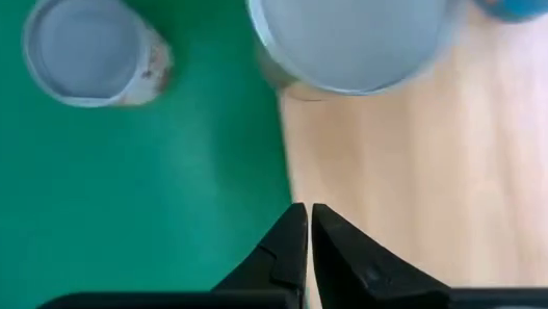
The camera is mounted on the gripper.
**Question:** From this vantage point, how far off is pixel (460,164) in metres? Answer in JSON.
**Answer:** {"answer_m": 0.22}

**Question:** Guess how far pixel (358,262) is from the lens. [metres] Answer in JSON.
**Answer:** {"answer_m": 0.07}

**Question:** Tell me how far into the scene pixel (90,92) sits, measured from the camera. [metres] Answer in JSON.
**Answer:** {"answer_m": 0.19}

